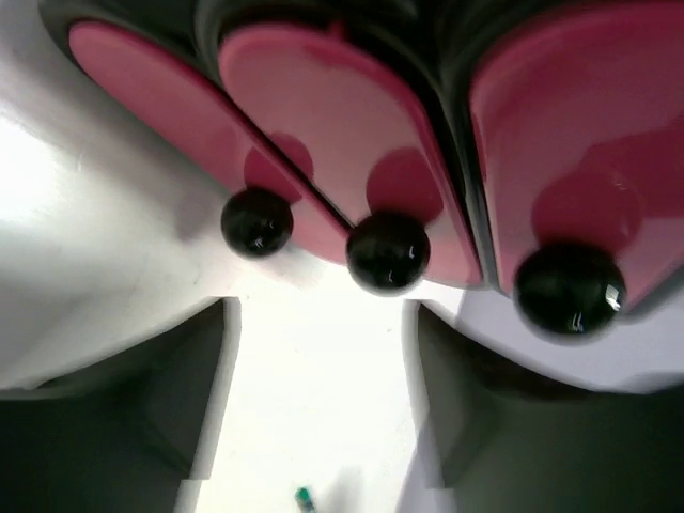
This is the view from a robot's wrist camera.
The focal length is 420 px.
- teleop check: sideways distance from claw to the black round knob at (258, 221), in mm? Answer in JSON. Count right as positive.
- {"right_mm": -25}
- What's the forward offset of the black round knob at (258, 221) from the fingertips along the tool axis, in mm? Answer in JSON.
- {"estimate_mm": 36}
